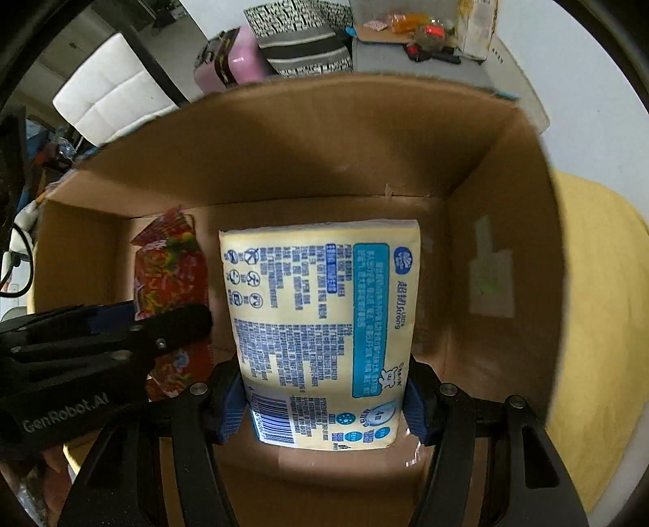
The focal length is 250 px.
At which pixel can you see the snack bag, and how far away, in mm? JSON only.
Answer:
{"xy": [172, 284], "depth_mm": 116}

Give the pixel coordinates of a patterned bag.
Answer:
[300,45]

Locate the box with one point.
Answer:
(487, 227)

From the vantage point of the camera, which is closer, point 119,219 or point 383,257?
point 383,257

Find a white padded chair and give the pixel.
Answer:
(110,106)

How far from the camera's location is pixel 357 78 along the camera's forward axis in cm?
5.2

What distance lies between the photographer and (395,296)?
0.218ft

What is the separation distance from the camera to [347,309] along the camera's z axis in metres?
0.068

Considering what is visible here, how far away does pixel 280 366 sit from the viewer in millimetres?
73

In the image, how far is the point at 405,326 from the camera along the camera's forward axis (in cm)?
6.8

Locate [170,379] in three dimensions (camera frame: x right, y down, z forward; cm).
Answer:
(-7.9, 5.6, 10.6)

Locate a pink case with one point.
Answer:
(231,61)

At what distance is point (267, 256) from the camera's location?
0.067 m

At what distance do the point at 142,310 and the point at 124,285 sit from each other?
9.6 cm

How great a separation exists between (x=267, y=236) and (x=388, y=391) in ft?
0.200

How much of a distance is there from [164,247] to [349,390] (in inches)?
4.59

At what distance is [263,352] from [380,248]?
0.150ft

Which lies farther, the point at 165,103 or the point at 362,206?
the point at 165,103

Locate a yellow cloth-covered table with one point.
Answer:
[600,308]

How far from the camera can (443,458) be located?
4.3 cm

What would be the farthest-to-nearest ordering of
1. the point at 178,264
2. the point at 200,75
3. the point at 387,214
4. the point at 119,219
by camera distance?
the point at 200,75
the point at 119,219
the point at 387,214
the point at 178,264

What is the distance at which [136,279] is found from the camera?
4.58 inches

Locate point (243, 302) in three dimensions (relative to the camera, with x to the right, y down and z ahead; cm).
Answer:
(-2.3, 0.8, 7.1)
